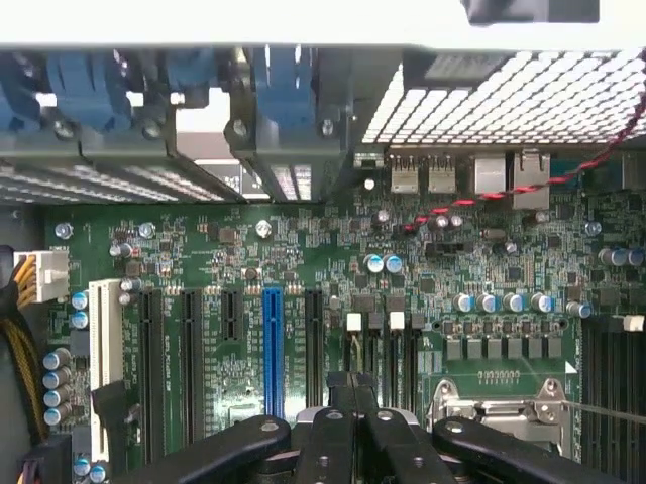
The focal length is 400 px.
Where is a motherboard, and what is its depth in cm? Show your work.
Position in the image: (236, 303)
Edge pixels: (49, 324), (589, 314)
Span in pixels = √((589 - 49)² + (324 - 314)²) = 540 px
Physical span ≈ 27.2 cm
Distance from the camera = focal length · physical span / span in pixels = 400 · 27.2 / 540 = 20.1 cm
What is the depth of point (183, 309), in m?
0.192
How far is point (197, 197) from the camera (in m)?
0.177
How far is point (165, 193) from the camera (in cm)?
16.1
